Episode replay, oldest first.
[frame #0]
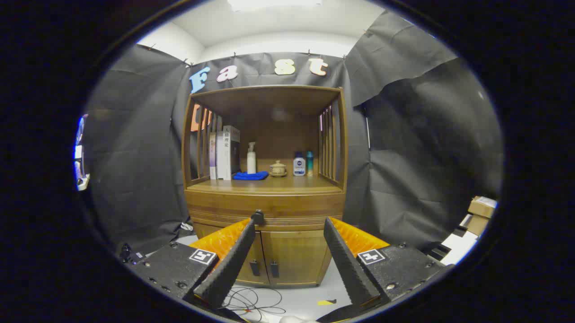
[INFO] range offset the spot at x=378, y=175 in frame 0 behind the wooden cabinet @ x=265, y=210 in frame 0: 44.3 cm
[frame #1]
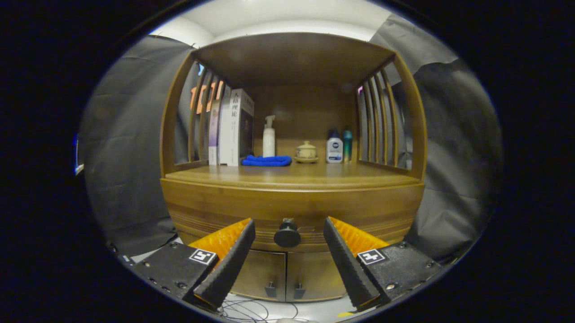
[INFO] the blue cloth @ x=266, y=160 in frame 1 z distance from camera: 41.1 cm
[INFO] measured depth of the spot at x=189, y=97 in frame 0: 36.7 cm
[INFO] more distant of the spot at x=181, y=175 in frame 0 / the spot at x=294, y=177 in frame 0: The spot at x=181, y=175 in frame 0
